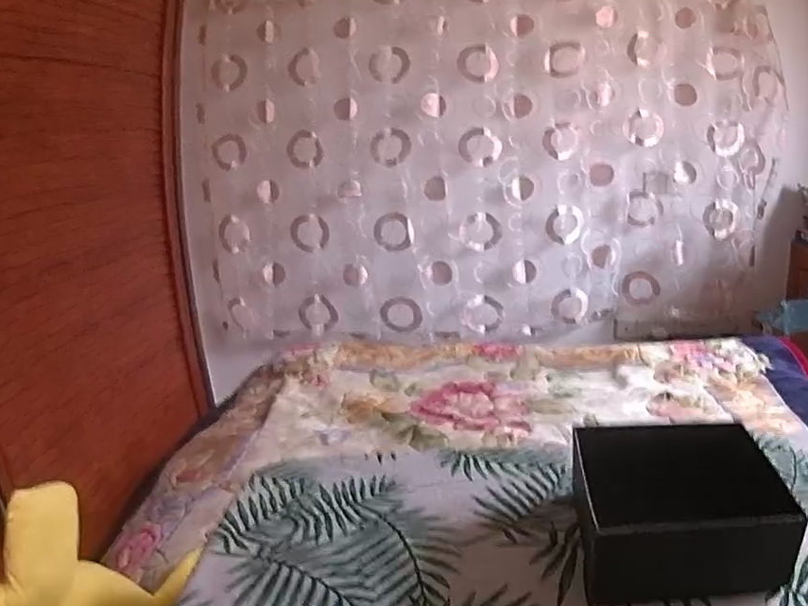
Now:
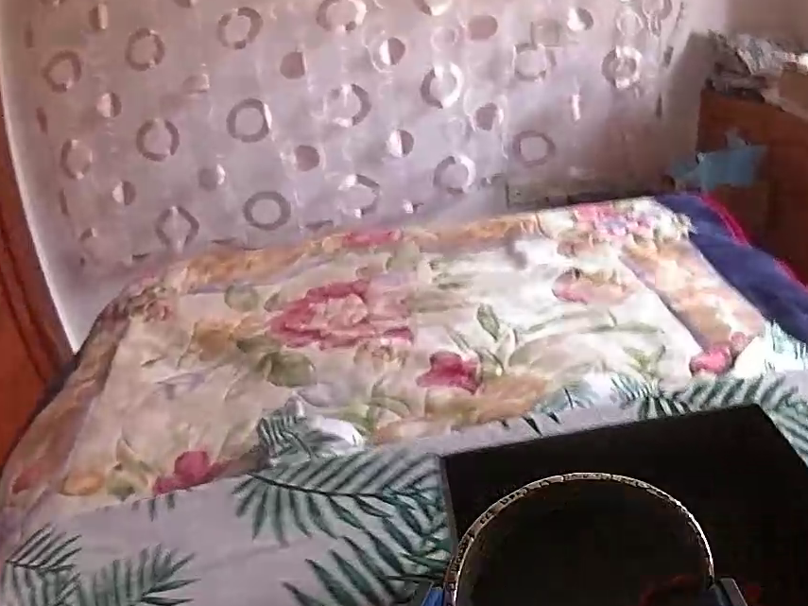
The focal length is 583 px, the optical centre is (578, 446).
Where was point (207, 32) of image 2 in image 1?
[362, 146]
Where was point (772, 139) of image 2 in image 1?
out of view
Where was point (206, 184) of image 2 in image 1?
[349, 281]
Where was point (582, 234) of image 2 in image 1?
[676, 366]
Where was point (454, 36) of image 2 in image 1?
[576, 180]
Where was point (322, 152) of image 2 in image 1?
[455, 270]
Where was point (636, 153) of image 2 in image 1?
[731, 300]
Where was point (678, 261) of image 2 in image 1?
[753, 391]
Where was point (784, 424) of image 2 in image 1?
[774, 457]
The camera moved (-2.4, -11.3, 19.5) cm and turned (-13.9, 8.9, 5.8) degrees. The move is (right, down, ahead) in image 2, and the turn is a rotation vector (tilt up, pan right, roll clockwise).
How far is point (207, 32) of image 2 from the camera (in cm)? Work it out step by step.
In image 1: (362, 146)
Lens distortion: too large to triangulate
Depth by eye ≈ 115.0 cm
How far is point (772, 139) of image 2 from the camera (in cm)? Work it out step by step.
In image 1: out of view, so can't triangulate
Depth by eye ≈ 162.2 cm
